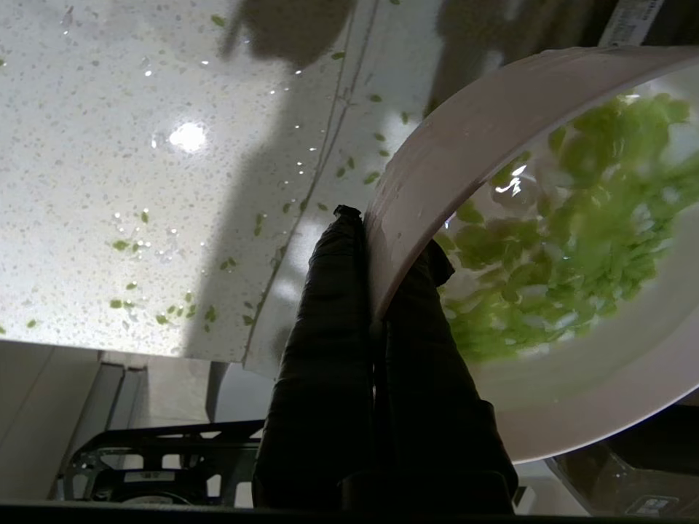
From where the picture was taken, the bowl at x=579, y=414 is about 18 centimetres away.
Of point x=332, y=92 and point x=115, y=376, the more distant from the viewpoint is point x=115, y=376.
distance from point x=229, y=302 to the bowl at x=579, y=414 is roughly 28 centimetres
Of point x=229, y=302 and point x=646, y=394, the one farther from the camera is point x=229, y=302.
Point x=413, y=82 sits 34 centimetres from the camera.
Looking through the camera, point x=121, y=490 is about 39 centimetres away.
